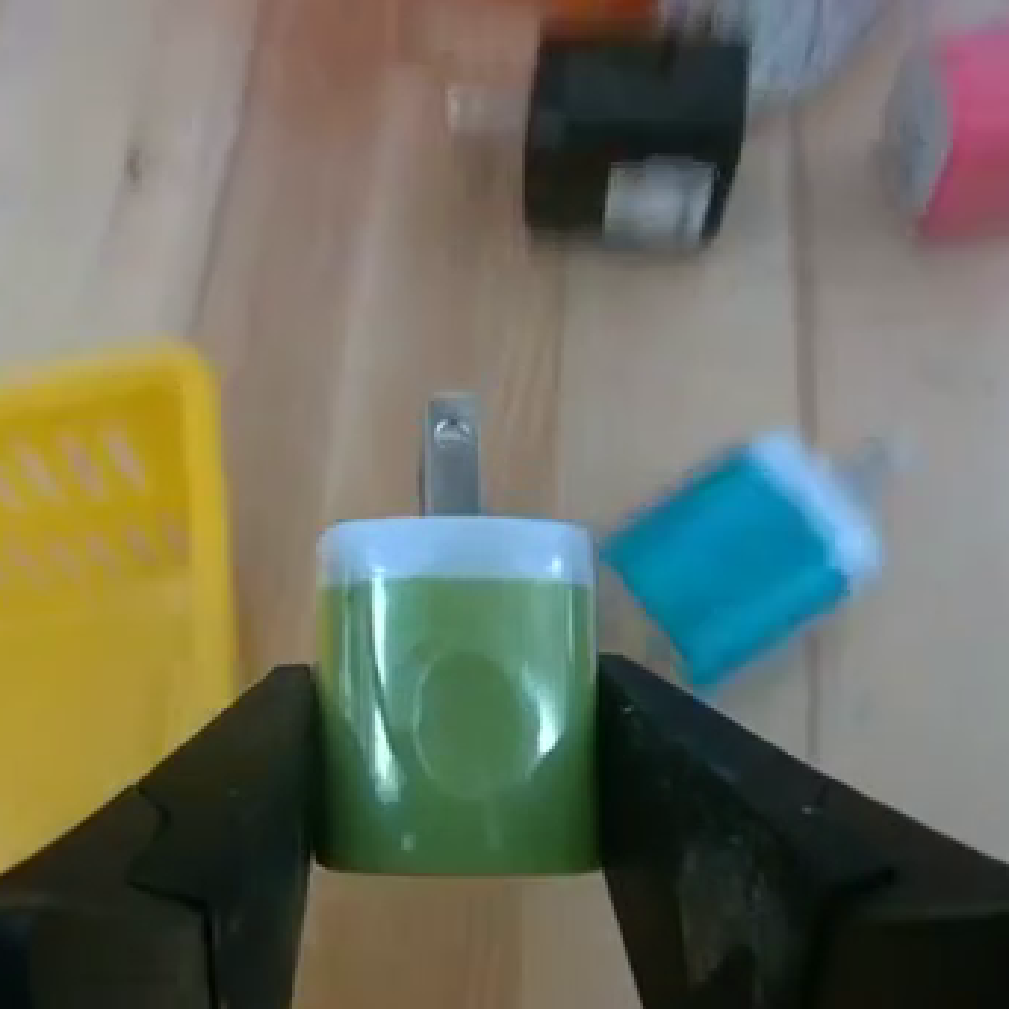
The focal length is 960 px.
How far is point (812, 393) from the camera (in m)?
0.177
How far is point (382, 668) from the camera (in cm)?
9.0
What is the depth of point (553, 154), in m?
0.175
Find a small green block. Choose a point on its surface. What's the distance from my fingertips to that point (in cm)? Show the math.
Where the fingertips would meet: pixel (457, 707), depth ~ 11.0 cm
Small green block: pixel (449, 665), depth ~ 8.9 cm
Forward = object depth - fingertip depth = 8.9 - 11.0 = -2.1 cm
Right of the fingertips ~ -0.3 cm
Down from the fingertips ~ -0.7 cm
Total distance = sqrt(forward**2 + right**2 + down**2) = sqrt((-2.1)**2 + (-0.3)**2 + (-0.7)**2) = 2.2 cm
